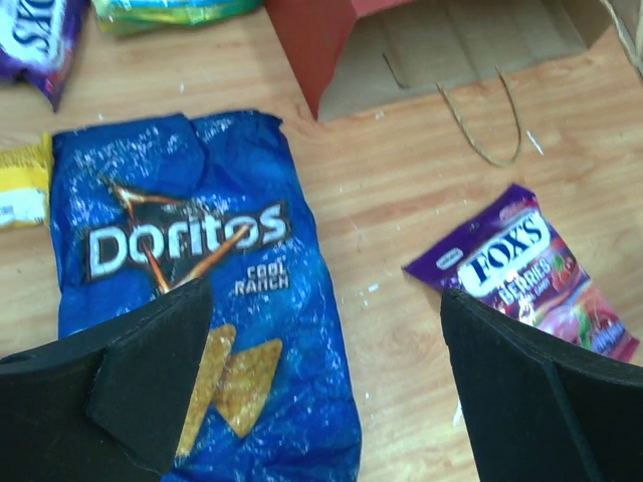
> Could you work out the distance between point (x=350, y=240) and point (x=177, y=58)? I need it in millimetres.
204
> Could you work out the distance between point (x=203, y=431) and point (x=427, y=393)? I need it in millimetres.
160
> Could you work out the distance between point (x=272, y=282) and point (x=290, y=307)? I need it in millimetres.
20
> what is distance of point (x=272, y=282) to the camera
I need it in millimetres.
256
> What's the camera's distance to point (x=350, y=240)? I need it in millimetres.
309
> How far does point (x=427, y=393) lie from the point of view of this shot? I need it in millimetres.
291
